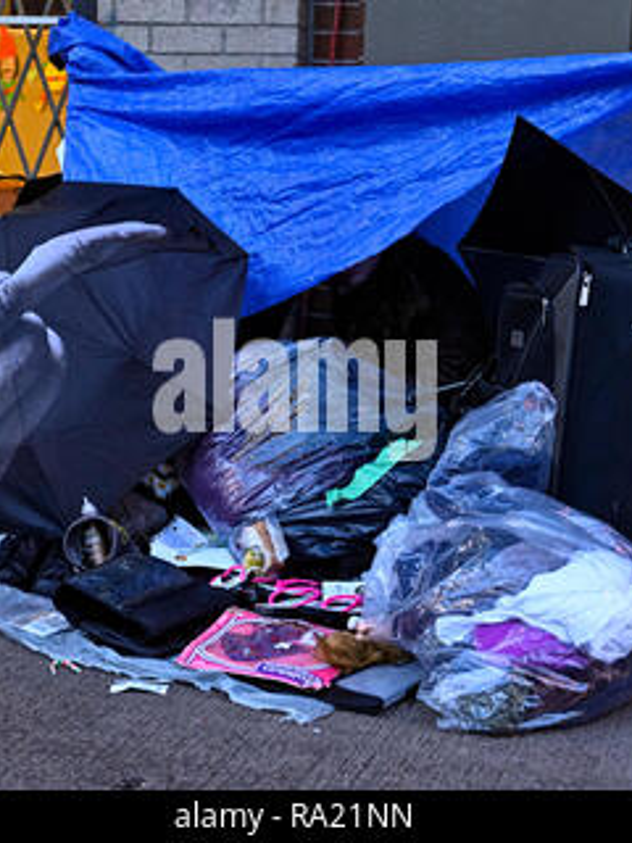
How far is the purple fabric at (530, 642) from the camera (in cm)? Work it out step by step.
Opposite edges: (475, 628), (589, 664)
Actual size ≈ 27.8 cm
Size in the image = √((589 - 475)² + (664 - 628)²) = 120 px
Focal length ≈ 1420 px
Distance from the camera = focal length · actual size / size in the image = 1420 · 27.8 / 120 = 329.0 cm
